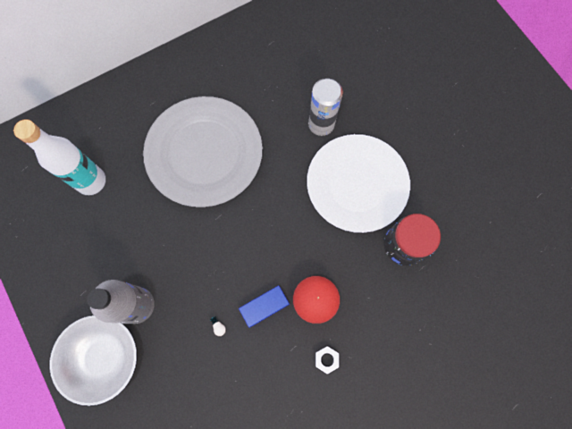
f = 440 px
- the can at 324,106 camera distance: 782 mm
- the nut at 334,361 to the surface at 310,169 dist: 358 mm
- depth of the nut at 334,361: 774 mm
- real distance the surface at 168,119 to the can at 324,106: 326 mm
- distance from camera to the surface at 385,242: 827 mm
